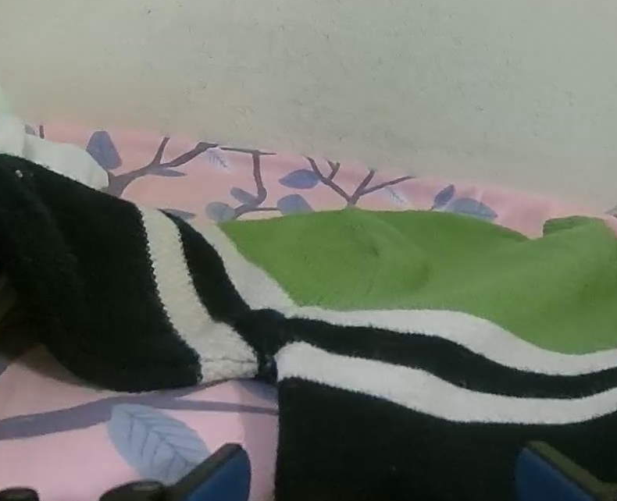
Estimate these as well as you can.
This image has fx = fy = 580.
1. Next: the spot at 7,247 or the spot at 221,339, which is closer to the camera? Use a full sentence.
Out of the spot at 7,247 and the spot at 221,339, closest to the camera is the spot at 7,247.
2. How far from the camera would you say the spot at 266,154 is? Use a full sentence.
From the lens, the spot at 266,154 is about 40 cm away.
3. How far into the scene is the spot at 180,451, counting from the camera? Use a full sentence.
The distance between the lens and the spot at 180,451 is 16 cm.
